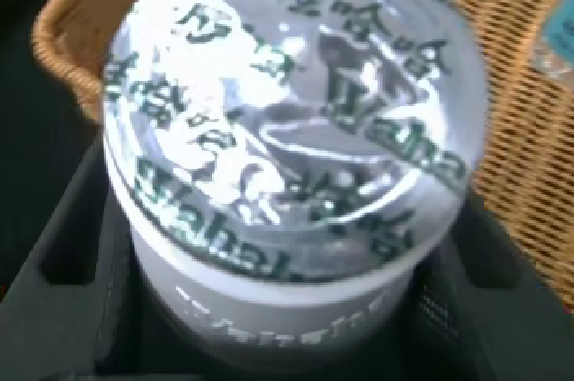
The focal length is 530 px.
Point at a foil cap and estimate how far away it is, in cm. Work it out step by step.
Pixel: (297, 83)
Opposite edges: (105, 103), (486, 103)
Size in pixels = 486 − 105 = 381 px
Actual size ≈ 5.7 cm
Distance = focal length × actual size / size in pixels = 530 × 5.7 / 381 = 7.9 cm
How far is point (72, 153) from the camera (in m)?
0.319
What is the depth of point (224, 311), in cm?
7.9
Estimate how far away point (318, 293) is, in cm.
7.0
